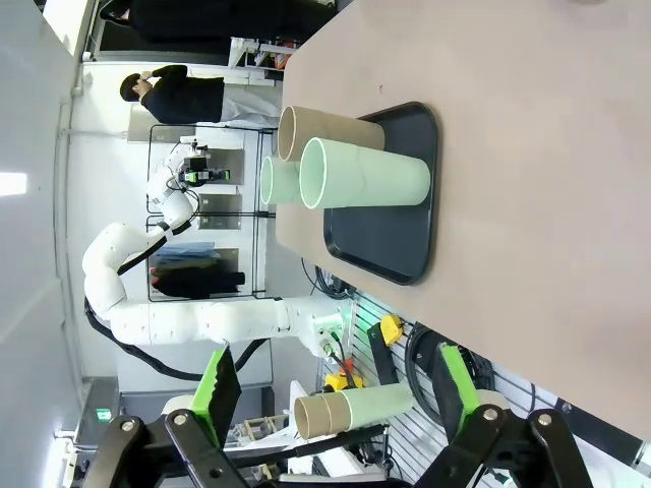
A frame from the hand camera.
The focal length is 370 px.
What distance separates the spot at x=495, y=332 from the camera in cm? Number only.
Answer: 38.1
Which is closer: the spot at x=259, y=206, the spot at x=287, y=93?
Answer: spot at x=287, y=93
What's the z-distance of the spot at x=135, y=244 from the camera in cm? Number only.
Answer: 95.7
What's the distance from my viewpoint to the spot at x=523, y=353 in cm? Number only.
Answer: 34.4
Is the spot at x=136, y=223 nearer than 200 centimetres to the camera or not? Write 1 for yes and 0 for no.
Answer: 0
